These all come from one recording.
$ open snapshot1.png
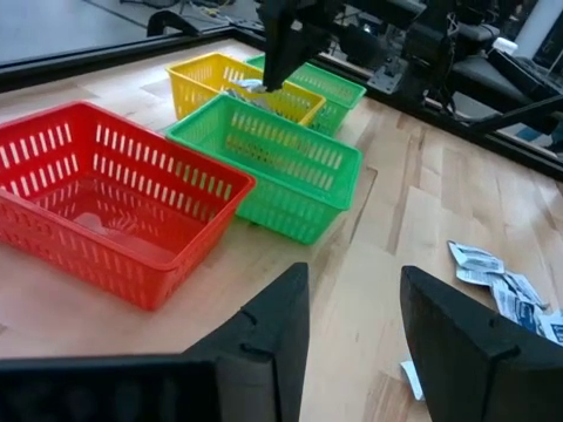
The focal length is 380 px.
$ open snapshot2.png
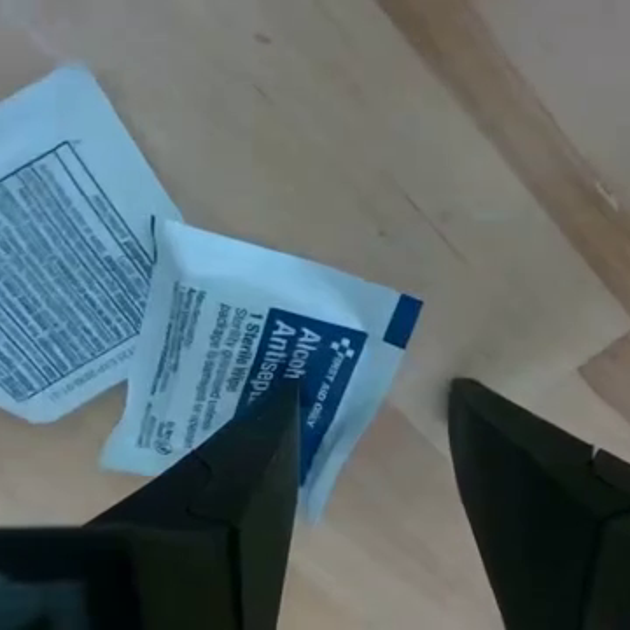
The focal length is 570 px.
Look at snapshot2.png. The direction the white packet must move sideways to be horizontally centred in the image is right.
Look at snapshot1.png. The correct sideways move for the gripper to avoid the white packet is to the left.
